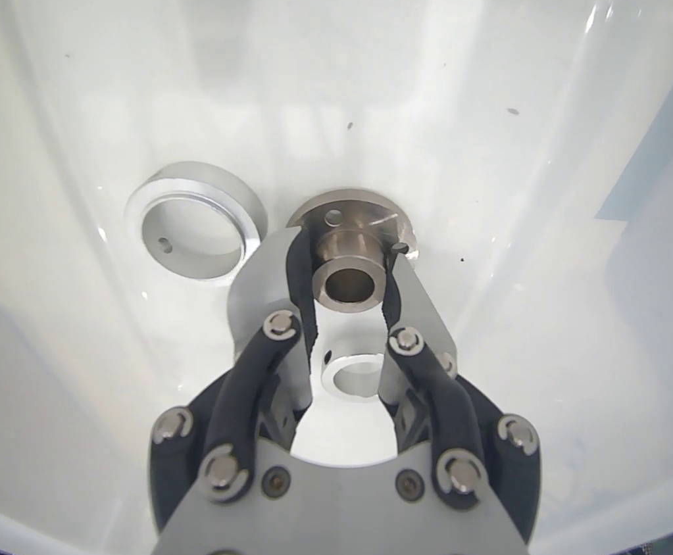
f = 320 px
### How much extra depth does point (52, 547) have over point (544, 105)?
approx. 2.6cm

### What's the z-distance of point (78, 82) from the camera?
approx. 9.3cm

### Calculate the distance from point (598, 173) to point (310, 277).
approx. 11.5cm

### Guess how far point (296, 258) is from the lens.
approx. 10.8cm

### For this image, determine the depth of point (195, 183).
approx. 10.4cm

